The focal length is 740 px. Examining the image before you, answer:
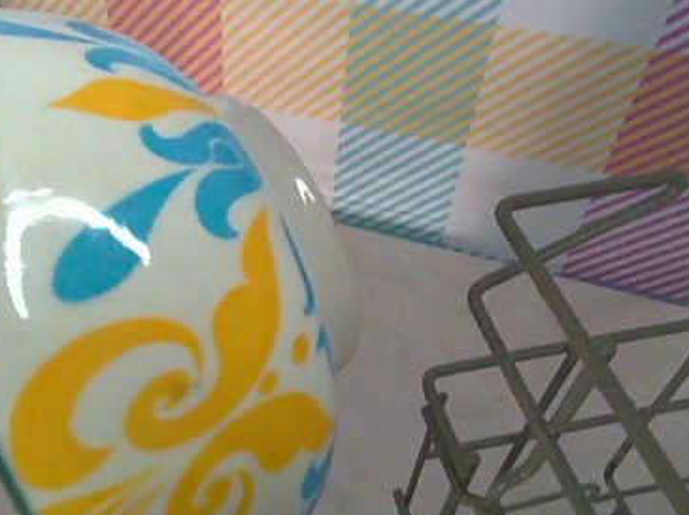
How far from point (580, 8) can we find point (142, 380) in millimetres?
432

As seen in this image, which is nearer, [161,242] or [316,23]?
[161,242]

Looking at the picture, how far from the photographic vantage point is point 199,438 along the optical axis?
0.073m

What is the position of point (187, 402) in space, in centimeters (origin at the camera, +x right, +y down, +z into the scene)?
(-1.6, 1.5, 7.2)

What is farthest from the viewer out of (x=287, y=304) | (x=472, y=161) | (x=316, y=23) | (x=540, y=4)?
(x=472, y=161)

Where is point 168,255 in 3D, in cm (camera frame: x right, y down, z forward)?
(-1.8, 0.0, 7.3)

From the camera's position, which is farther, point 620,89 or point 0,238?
point 620,89

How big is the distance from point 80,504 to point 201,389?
1.6cm

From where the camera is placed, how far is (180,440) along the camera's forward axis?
0.236 feet

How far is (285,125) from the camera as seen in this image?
544 mm

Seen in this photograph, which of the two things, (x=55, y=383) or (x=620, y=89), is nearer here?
(x=55, y=383)

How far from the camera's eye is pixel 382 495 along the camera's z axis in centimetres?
41.7

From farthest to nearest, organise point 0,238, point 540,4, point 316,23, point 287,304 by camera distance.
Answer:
point 316,23 > point 540,4 > point 287,304 > point 0,238

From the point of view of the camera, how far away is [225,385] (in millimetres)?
76

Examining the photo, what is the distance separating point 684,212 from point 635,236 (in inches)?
1.36

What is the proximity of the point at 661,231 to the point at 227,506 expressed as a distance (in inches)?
19.93

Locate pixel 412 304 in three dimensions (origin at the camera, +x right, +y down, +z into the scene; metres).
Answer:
(0.045, 0.033, 0.521)

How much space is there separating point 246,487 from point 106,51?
52mm

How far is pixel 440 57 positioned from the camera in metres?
0.484

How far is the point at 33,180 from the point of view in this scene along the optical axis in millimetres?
67

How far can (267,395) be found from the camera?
8.0 cm

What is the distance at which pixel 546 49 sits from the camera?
466 millimetres

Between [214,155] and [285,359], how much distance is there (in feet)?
0.079
